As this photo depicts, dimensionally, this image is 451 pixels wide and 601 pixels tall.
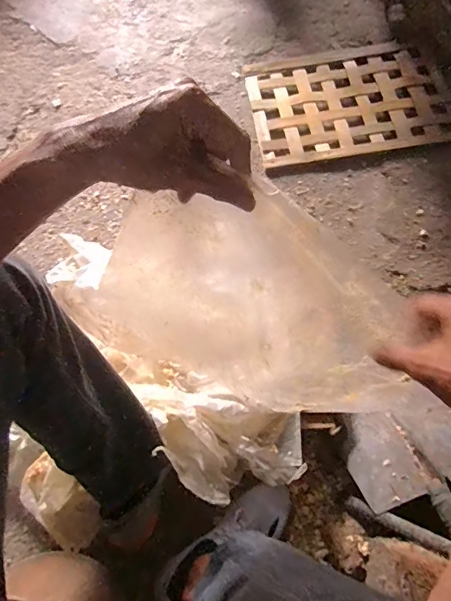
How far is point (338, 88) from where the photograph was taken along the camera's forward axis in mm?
1082

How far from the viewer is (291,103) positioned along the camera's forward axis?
3.549 ft

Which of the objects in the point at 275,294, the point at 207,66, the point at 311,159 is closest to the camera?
the point at 275,294

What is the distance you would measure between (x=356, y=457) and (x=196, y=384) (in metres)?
0.311

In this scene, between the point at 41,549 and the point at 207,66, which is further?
the point at 207,66

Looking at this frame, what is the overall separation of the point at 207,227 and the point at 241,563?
463mm

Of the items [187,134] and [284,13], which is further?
[284,13]

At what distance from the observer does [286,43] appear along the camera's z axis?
1.142 meters

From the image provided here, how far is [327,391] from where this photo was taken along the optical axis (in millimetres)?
495

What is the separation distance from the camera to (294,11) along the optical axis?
1.152 meters

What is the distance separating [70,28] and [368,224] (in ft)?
3.347

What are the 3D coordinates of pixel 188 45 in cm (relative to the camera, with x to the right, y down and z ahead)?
(-10.6, -72.5, 116.3)

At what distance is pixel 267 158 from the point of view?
1.027 meters

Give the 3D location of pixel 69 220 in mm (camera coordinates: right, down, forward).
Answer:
(-378, -195, 1018)

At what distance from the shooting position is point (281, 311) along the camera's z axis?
0.423 meters

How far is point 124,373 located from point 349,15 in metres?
1.169

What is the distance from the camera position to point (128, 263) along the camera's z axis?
0.382 meters

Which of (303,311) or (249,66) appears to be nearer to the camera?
(303,311)

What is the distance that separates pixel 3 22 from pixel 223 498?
1.402 m

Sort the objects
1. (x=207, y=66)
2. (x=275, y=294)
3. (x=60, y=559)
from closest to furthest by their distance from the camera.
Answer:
(x=275, y=294), (x=60, y=559), (x=207, y=66)

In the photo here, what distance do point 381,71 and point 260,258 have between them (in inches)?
39.48

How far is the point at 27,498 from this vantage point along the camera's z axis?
0.639 m

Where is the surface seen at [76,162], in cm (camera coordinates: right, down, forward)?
(-10.9, -10.1, 30.5)
